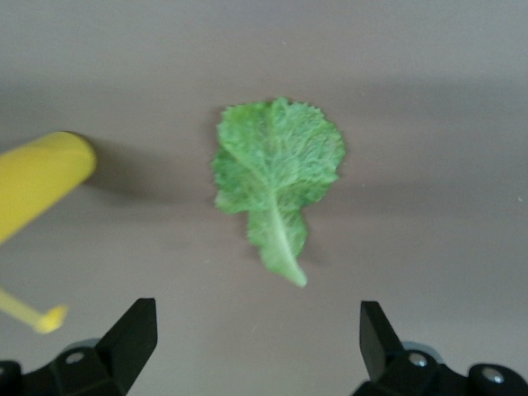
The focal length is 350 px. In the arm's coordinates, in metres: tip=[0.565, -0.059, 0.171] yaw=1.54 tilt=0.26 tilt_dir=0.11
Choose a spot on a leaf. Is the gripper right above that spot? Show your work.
Leaf: pixel (277, 171)
Spot straight below the gripper: (263, 186)
Error right in the image ≈ 0.014 m
Error up in the image ≈ 0.012 m
Image right, in the arm's axes = (cos(yaw), sin(yaw)) = (cos(1.54), sin(1.54)) = (0.031, 1.000)
Image up, in the arm's axes = (-sin(yaw), cos(yaw)) = (-1.000, 0.031)
Move = error right · image right + error up · image up = 0.014 · (0.031, 1.000) + 0.012 · (-1.000, 0.031) = (-0.012, 0.014) m
Goal = tip + move = (0.565, -0.059) + (-0.012, 0.014) = (0.553, -0.045) m
Length of the move = √((-0.012)² + 0.014²) = 0.018 m
Lined up (within 0.02 m)? 0.018 < 0.02, so yes
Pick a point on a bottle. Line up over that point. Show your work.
Bottle: pixel (35, 185)
Spot straight below the gripper: (263, 186)
Error right in the image ≈ -0.152 m
Error up in the image ≈ 0.029 m
Image right, in the arm's axes = (cos(yaw), sin(yaw)) = (cos(1.54), sin(1.54)) = (0.031, 1.000)
Image up, in the arm's axes = (-sin(yaw), cos(yaw)) = (-1.000, 0.031)
Move = error right · image right + error up · image up = -0.152 · (0.031, 1.000) + 0.029 · (-1.000, 0.031) = (-0.034, -0.151) m
Goal = tip + move = (0.565, -0.059) + (-0.034, -0.151) = (0.531, -0.210) m
Length of the move = √((-0.034)² + (-0.151)²) = 0.155 m
Lined up already (within 0.02 m)? 0.155 ≥ 0.02, so no
